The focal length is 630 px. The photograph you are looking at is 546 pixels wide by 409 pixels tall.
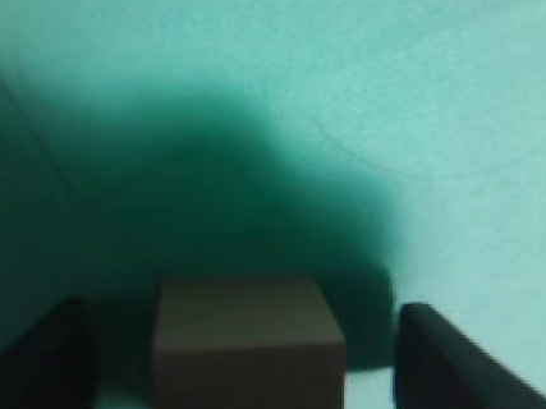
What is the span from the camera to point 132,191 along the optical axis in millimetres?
120

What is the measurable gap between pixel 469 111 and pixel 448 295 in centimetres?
3.8

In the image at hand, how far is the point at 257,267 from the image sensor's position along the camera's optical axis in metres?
0.126

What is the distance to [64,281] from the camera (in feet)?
0.400

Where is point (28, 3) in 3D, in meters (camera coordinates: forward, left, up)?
(0.110, 0.044, 0.036)

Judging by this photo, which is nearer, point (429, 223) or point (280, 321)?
point (280, 321)

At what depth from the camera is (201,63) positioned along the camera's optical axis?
0.116 m

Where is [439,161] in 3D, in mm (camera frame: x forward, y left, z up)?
(126, -33, 9)

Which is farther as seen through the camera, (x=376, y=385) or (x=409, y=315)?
(x=376, y=385)

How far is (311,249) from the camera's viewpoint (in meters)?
0.127

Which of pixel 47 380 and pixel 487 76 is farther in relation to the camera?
pixel 487 76

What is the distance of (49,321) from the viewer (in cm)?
10.4

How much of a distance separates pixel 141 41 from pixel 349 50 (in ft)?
0.129

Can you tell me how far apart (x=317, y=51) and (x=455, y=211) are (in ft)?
0.140

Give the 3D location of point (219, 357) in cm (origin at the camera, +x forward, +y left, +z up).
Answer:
(9.7, 0.8, -2.3)

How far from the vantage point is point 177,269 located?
12.4cm

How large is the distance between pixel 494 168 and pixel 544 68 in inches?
0.84

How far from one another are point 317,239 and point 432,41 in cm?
4.4

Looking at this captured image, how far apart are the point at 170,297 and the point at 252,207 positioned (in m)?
0.023

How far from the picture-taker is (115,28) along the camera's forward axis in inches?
4.44

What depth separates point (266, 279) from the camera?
0.124m
